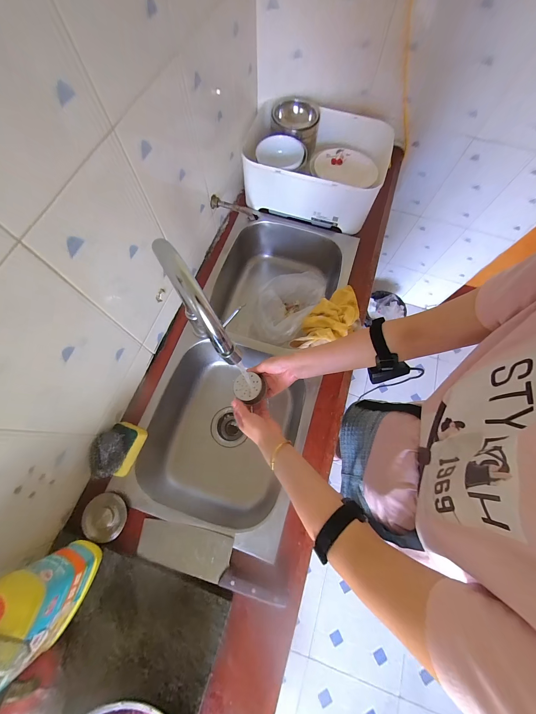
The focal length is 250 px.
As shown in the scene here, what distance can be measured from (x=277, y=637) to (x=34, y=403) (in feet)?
1.850

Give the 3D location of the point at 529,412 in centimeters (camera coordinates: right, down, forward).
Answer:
(22.0, 4.7, 21.4)

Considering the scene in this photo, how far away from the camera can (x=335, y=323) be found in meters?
0.597

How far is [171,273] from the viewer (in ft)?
1.018

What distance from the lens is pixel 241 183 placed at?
2.465ft

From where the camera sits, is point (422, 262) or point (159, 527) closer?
point (159, 527)

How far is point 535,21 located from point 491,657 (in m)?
1.099

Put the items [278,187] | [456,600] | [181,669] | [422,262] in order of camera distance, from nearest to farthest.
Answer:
[456,600]
[181,669]
[278,187]
[422,262]

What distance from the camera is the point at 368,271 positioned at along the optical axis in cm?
71.6

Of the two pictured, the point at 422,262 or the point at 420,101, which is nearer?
the point at 420,101

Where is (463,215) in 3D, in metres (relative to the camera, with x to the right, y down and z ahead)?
(0.755, -0.546, 0.980)

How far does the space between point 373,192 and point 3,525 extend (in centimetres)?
95.1

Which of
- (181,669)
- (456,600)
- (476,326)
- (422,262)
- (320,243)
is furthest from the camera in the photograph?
(422,262)

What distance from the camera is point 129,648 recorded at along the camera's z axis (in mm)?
422

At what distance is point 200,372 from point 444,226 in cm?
113.3

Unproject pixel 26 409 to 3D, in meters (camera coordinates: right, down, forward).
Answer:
(-0.327, 0.071, 0.343)

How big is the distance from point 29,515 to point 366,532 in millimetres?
520

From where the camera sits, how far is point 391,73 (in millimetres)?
727

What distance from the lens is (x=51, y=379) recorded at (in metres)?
0.364

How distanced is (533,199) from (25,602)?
1.574 m

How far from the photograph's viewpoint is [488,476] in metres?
0.204

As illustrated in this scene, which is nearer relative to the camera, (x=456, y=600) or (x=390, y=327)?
(x=456, y=600)

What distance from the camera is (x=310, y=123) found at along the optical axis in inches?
27.30
